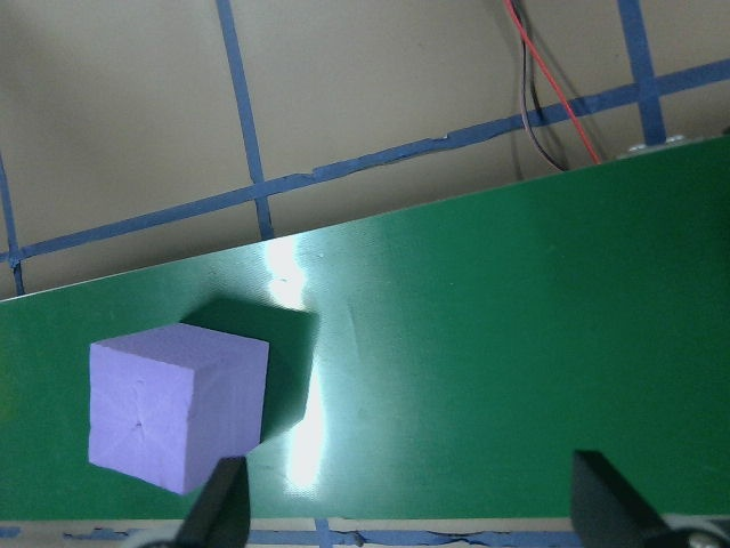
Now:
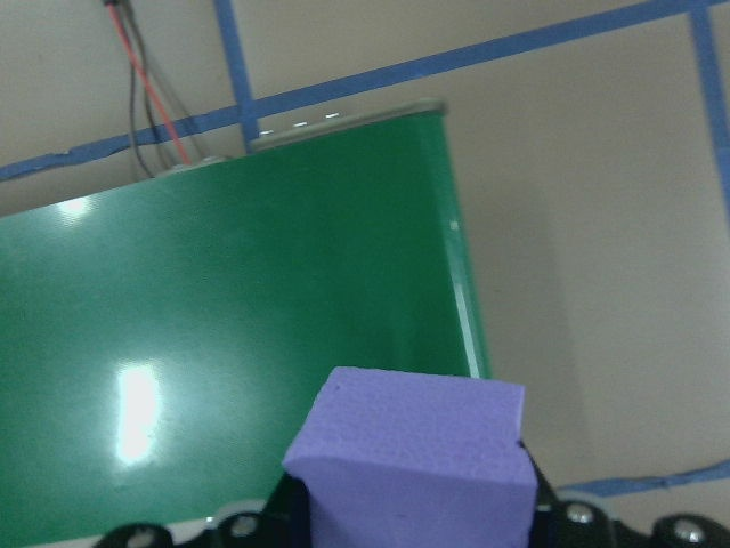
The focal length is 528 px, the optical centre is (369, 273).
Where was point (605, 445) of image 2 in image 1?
out of view
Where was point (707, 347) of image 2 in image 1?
out of view
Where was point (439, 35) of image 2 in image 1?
out of view
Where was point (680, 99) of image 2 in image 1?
out of view
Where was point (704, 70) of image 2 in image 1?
out of view
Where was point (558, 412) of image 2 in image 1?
out of view
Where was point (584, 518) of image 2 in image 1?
on the gripper
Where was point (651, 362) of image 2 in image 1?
out of view
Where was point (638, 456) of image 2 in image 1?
out of view
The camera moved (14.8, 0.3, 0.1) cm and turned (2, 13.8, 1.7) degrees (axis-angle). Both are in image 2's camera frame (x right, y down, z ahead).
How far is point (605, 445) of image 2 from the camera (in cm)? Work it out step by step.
Match in image 1: out of view, so can't triangulate
Depth ≈ 29.2 cm
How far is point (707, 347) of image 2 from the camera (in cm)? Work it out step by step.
Match in image 1: out of view, so can't triangulate
Depth ≈ 28.4 cm
